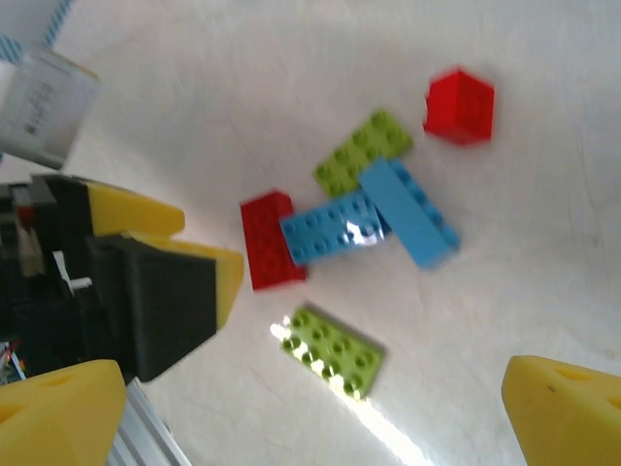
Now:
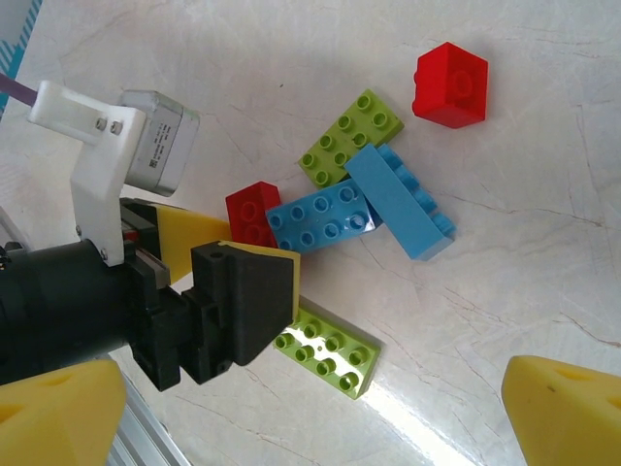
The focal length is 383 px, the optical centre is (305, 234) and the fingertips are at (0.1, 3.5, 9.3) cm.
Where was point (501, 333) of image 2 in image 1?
[501, 341]
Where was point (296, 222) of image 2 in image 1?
[309, 230]
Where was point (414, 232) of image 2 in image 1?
[421, 241]
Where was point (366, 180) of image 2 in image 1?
[376, 190]
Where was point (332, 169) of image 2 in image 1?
[344, 180]
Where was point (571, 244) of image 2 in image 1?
[570, 259]
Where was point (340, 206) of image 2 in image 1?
[351, 215]
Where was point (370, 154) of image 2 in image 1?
[381, 167]
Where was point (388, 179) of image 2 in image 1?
[397, 190]
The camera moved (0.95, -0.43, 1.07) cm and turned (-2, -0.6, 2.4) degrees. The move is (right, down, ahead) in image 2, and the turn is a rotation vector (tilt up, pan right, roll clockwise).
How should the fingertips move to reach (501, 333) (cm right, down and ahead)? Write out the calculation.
In image 1: (501, 341)
Lens distortion: small
Without the rotation = (501, 341) rotated by (2, 0.6, -2.4) degrees = (508, 319)
Parallax in y = 319 - 333 = -14 px
Pixels from centre = 319 - 234 = 85 px
Depth = (focal length * move down - pixels from centre * move ahead) / parallax = (383 * (-0.43) - 85 * 1.07) / (-14) = (-164.69 - 90.95) / (-14) = -255.64 / (-14) = 18.3 cm
Right of the camera = (x - centre x) * depth / focal length = (501 - 305) * 18.3 / 383 = 9.4 cm
Down from the camera = (y - centre y) * depth / focal length = (333 - 234) * 18.3 / 383 = 4.7 cm
From the fingertips = (right, down, depth) - fingertips = (9.4, 4.7, 18.3) - (0.1, 3.5, 9.3) = (9.3, 1.2, 9.0) cm
Would the fingertips close on that exact spot? no
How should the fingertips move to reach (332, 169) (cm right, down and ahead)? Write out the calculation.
In image 1: (344, 180)
Lens distortion: small
Without the rotation = (344, 180) rotated by (2, 0.6, -2.4) degrees = (346, 165)
Parallax in x = 346 - 332 = 14 px
Pixels from centre = 346 - 305 = 41 px
Depth = (focal length * move right - pixels from centre * move ahead) / parallax = (383 * 0.95 - 41 * 1.07) / 14 = (363.85 - 43.87) / 14 = 319.98 / 14 = 22.9 cm
Right of the camera = (x - centre x) * depth / focal length = (332 - 305) * 22.9 / 383 = 1.6 cm
Down from the camera = (y - centre y) * depth / focal length = (169 - 234) * 22.9 / 383 = -3.9 cm
From the fingertips = (right, down, depth) - fingertips = (1.6, -3.9, 22.9) - (0.1, 3.5, 9.3) = (1.5, -7.4, 13.6) cm
Would the fingertips close on that exact spot? no
